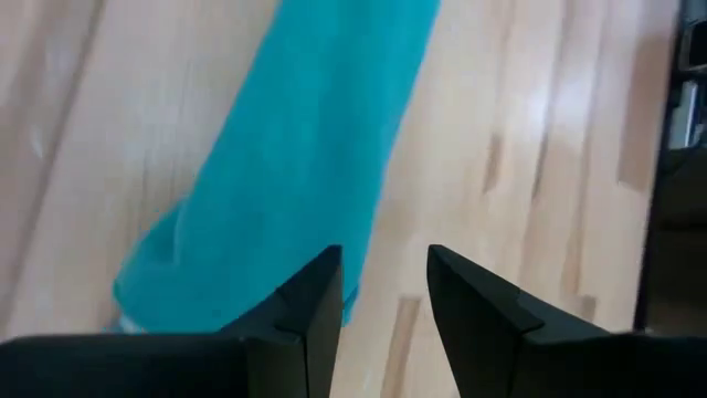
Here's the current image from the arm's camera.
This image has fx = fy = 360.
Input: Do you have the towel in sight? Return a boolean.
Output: True
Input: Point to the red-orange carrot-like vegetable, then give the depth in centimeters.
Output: I can't find the red-orange carrot-like vegetable in this picture.
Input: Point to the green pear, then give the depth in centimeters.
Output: This image doesn't seem to have a green pear in it.
